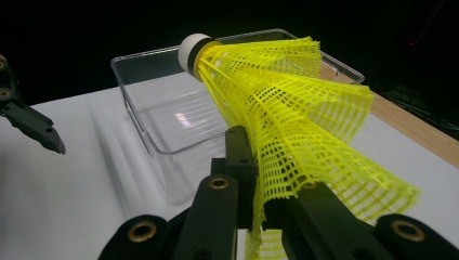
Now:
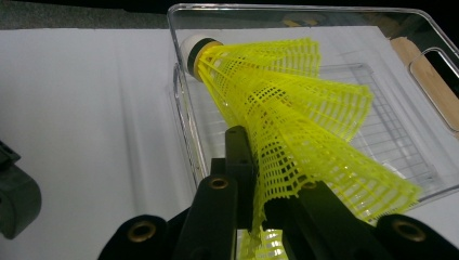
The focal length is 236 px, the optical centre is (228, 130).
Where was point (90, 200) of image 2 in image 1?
[81, 190]
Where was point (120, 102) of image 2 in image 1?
[95, 132]
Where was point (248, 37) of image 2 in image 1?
[180, 77]
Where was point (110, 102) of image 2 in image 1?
[88, 133]
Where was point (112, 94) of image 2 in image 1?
[88, 129]
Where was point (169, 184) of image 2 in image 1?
[136, 170]
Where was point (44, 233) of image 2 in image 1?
[52, 214]
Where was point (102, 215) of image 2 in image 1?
[91, 196]
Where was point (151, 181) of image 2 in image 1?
[123, 170]
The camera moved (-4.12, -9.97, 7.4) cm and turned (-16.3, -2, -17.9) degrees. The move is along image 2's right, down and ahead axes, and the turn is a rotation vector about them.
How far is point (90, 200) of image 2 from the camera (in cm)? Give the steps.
Same point in image 1: (81, 190)
Lens distortion: small
Corrected for the turn = (81, 190) rotated by (16.3, 2, 17.9) degrees = (92, 77)
Parallax in y = 77 - 200 = -123 px
Pixels from centre = 77 - 130 = -53 px
Depth = (focal length × move down - pixels from centre × move ahead) / parallax = (236 × (-9.97) - (-53) × 7.4) / (-123) = (-2352.92 - (-392.2)) / (-123) = -1960.72 / (-123) = 15.9 cm
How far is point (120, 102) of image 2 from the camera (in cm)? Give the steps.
Same point in image 1: (95, 132)
Lens distortion: small
Corrected for the turn = (95, 132) rotated by (16.3, 2, 17.9) degrees = (114, 22)
Parallax in y = 22 - 102 = -80 px
Pixels from centre = 22 - 130 = -108 px
Depth = (focal length × move down - pixels from centre × move ahead) / parallax = (236 × (-9.97) - (-108) × 7.4) / (-80) = (-2352.92 - (-799.2)) / (-80) = -1553.72 / (-80) = 19.4 cm
